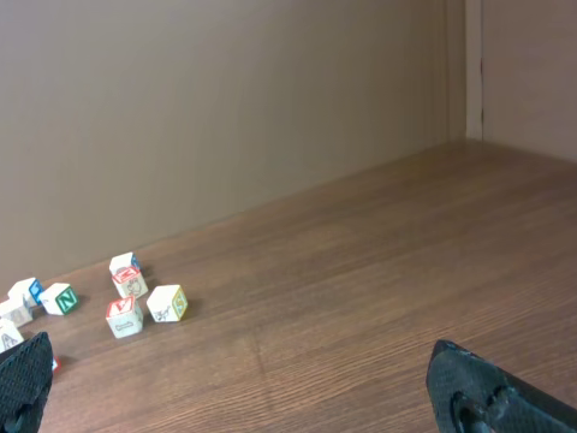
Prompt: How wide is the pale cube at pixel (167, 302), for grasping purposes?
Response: 4.3 centimeters.

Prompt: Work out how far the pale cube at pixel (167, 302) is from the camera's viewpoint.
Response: 42.3 centimeters.

